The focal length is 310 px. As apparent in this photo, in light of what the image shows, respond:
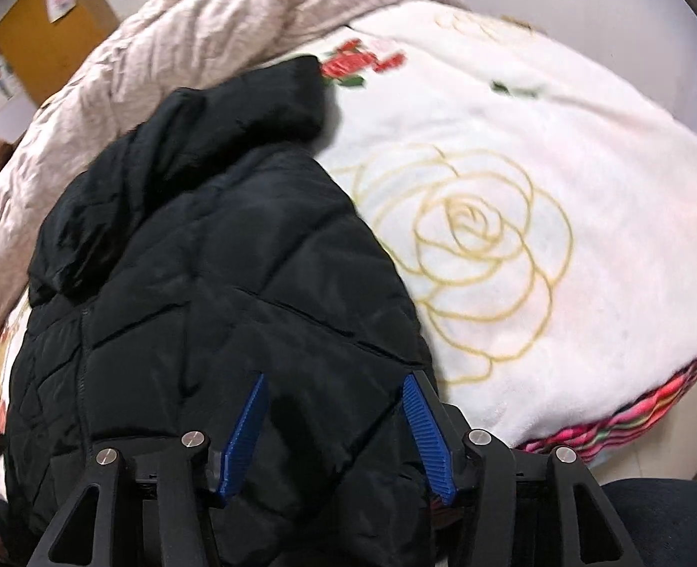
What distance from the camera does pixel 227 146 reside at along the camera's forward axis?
9.31 inches

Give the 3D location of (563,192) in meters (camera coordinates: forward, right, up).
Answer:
(0.165, 0.145, 0.064)

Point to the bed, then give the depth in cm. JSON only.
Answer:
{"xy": [561, 246], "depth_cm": 15.4}

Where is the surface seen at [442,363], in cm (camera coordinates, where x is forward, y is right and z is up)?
(15.0, 4.9, -4.1)

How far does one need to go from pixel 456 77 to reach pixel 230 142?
0.789ft

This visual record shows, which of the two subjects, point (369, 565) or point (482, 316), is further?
point (482, 316)

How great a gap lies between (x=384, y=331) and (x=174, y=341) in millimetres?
130

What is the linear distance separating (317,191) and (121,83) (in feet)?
2.141

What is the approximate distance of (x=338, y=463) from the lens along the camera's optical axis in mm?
113

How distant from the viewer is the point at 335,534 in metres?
0.098

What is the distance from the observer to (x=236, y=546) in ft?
0.340

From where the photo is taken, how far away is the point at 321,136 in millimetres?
276

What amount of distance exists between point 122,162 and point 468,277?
12.95 inches

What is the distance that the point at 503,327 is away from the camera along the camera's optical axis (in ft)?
0.488

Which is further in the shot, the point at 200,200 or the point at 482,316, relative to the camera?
the point at 200,200

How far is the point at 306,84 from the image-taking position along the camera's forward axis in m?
0.257

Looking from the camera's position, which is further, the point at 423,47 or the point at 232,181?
the point at 423,47

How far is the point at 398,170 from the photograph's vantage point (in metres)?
0.222
